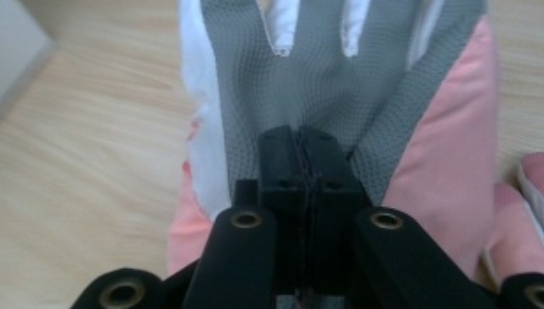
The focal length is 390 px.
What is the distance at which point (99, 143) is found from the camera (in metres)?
0.26

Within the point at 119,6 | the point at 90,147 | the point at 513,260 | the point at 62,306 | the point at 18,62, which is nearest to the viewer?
the point at 513,260

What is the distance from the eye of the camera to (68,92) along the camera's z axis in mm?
282

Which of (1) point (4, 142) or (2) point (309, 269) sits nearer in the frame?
(2) point (309, 269)

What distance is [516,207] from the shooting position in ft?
0.60

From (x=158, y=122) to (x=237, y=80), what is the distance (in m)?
0.14

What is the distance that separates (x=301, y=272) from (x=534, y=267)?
13.2cm

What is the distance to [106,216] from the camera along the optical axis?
23.1 cm

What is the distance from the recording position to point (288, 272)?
0.08 metres

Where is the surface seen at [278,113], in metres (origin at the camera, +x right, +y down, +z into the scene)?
(0.002, -0.014, 0.132)

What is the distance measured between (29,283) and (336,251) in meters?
0.21

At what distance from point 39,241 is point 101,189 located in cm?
4.6

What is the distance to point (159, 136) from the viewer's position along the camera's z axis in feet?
0.83

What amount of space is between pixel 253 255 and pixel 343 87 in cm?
9.1

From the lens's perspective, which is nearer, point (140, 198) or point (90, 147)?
point (140, 198)

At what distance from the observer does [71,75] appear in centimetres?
29.0

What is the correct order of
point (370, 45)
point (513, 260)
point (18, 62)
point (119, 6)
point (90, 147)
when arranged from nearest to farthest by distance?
point (370, 45), point (513, 260), point (90, 147), point (18, 62), point (119, 6)

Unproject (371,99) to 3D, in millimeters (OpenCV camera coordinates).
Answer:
(36, -20, 141)

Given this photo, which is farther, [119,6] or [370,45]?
[119,6]

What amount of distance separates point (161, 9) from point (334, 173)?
283mm

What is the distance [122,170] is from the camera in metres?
0.24

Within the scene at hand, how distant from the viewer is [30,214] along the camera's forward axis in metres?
0.24

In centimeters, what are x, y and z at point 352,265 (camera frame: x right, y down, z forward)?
(1.6, 2.2, 7.9)
